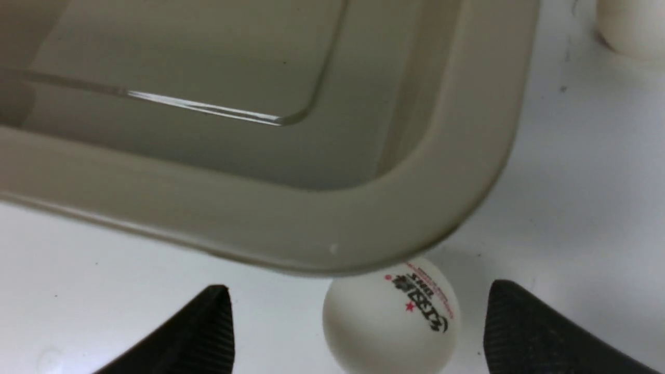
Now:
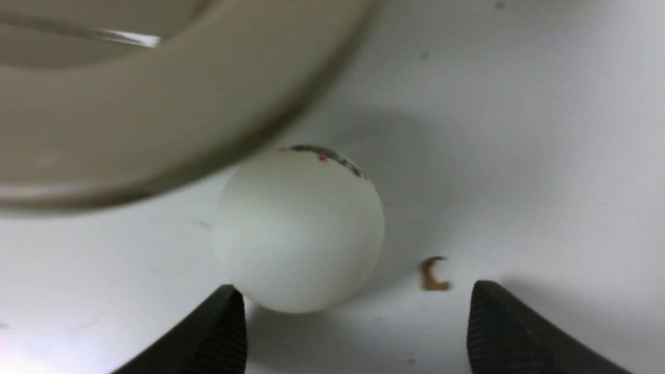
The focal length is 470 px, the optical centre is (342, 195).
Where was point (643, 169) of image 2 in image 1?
out of view
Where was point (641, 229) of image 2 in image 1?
out of view
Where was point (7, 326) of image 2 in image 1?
hidden
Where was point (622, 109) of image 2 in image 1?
out of view
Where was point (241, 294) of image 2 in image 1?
on the gripper
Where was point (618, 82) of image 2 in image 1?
out of view
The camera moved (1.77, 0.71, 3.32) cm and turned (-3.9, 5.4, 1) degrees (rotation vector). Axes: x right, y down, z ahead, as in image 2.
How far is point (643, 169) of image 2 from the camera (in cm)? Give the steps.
Match in image 1: out of view, so can't triangulate
Depth ≈ 13.9 cm
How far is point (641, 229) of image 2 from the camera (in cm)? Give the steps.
Match in image 1: out of view, so can't triangulate
Depth ≈ 13.4 cm
